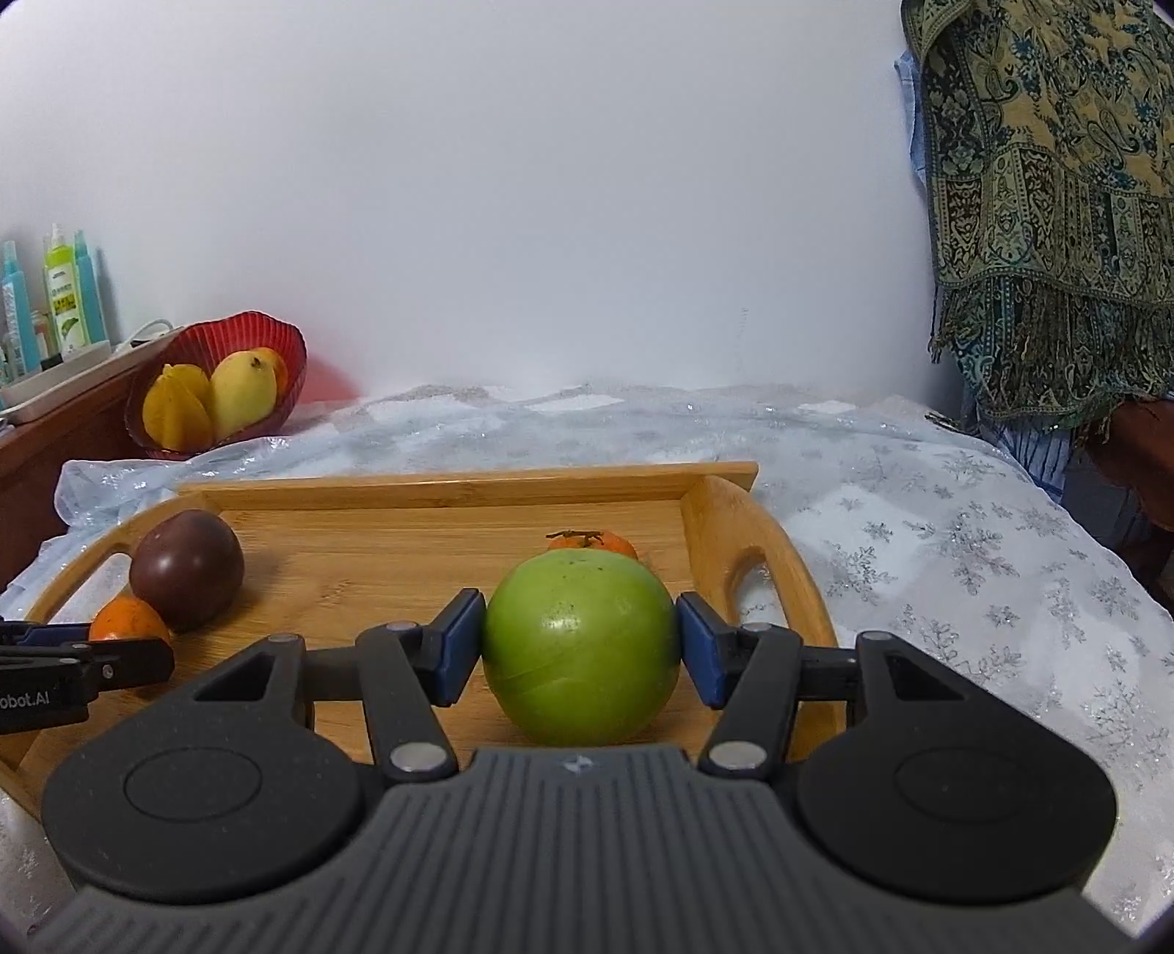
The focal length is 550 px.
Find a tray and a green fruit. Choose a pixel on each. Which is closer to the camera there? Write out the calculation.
Tray: pixel (348, 555), depth: about 26.7 cm
Green fruit: pixel (580, 650), depth: about 11.5 cm
Depths: 11.5 < 26.7
Closer to the camera: green fruit
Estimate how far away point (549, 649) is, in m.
0.116
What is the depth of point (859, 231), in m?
0.514
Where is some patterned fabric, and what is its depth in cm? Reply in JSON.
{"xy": [1025, 332], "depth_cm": 37.9}
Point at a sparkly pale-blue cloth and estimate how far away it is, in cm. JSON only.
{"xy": [927, 538], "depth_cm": 25.7}
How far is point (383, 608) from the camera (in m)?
0.230
